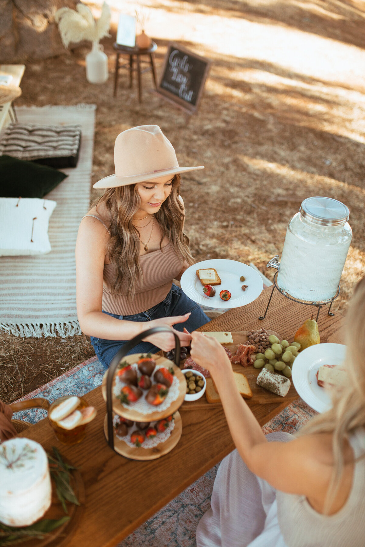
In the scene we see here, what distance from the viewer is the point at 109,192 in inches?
71.6

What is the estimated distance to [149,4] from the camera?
8945mm

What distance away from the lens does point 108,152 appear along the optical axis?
4.55 m

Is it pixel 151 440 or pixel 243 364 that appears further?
pixel 243 364

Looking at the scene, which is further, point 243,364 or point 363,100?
point 363,100

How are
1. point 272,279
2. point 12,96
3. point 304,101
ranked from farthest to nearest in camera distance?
1. point 304,101
2. point 12,96
3. point 272,279

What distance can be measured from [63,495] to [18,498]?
249mm

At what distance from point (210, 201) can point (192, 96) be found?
1.63 m

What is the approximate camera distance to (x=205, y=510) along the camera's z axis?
5.91ft

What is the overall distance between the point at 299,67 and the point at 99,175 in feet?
17.1

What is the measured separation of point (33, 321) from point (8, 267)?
1.91 ft

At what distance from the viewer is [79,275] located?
1.75 m

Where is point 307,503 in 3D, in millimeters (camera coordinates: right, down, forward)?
(321, 591, 1035)

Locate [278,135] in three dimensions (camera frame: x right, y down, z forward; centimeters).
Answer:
(127, -183, 534)

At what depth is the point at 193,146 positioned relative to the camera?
15.9 ft

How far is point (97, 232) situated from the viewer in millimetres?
1771

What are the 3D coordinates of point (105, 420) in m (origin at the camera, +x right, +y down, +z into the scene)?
(-0.27, 0.51, 1.40)

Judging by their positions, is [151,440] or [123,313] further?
[123,313]

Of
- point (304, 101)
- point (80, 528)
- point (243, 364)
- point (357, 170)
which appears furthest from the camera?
point (304, 101)

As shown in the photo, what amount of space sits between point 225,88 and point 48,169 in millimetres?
3729

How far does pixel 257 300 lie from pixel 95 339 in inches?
33.0

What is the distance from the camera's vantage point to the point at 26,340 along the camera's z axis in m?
2.63

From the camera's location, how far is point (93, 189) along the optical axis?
3957mm
